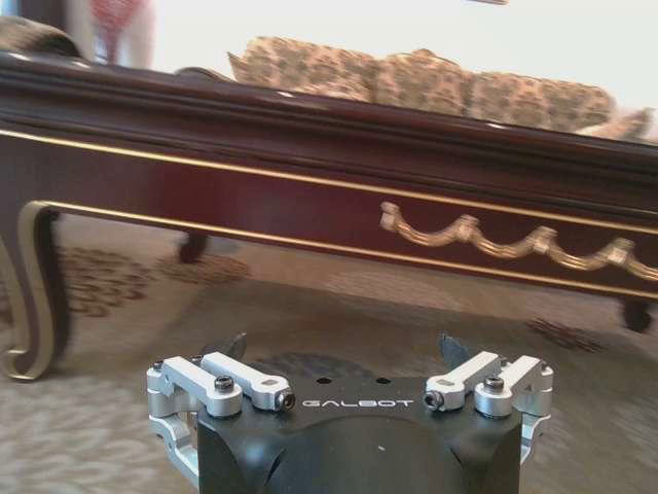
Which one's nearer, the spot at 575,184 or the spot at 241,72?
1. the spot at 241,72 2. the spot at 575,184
2. the spot at 575,184
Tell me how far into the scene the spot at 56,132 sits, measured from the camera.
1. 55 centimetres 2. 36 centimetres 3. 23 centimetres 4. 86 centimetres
1. 55 centimetres
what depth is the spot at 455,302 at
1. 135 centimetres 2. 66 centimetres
1. 135 centimetres
